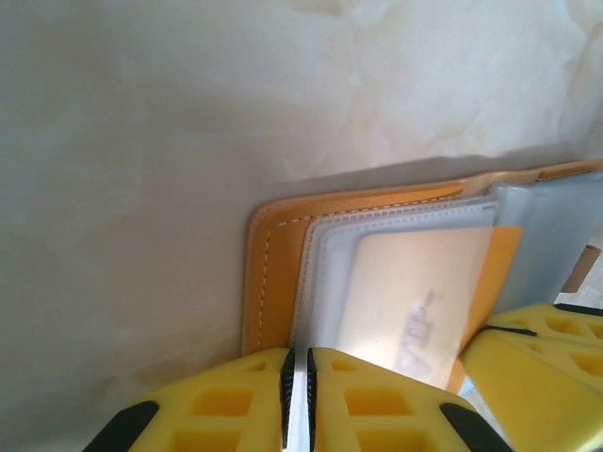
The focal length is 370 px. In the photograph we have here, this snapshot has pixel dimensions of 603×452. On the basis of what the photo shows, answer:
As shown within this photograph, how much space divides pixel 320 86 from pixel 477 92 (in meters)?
0.049

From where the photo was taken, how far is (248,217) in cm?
7.1

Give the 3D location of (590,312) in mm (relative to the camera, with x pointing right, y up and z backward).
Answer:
(103, -29, -128)

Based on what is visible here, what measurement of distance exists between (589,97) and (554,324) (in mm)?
79

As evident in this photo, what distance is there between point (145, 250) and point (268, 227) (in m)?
0.023

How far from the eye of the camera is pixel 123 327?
6.7 cm

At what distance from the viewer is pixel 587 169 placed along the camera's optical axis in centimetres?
13.5

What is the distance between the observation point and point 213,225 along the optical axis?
0.068 metres

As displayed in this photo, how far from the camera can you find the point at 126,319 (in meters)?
0.067

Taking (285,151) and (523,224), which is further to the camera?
(523,224)

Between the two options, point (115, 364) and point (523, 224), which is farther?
point (523, 224)

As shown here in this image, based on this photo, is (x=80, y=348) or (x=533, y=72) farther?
(x=533, y=72)

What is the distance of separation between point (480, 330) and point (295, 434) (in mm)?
70

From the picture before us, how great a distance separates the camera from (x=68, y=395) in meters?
0.067

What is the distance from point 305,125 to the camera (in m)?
0.069

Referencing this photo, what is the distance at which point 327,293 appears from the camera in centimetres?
8.8

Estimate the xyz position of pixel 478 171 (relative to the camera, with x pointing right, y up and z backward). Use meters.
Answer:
(0.054, 0.017, -0.109)

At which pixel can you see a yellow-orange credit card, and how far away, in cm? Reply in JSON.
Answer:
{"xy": [424, 292], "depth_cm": 10.7}
